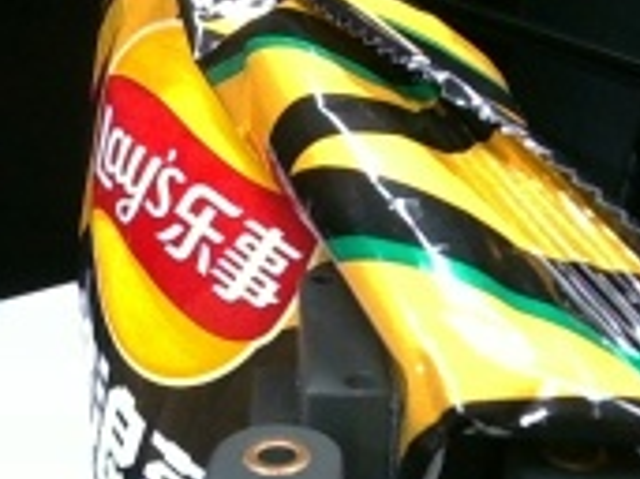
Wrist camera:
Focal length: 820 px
### what depth is point (615, 95) at
Roughly is fine.
1523 mm

### More than 50 mm between the camera and point (600, 473)? (yes/no)
Yes

### Where along the depth axis is point (552, 424), counting from the camera? Roughly is fine.
68 mm

### How much distance separates the camera from point (406, 454)? Roughly is fine.
74 mm

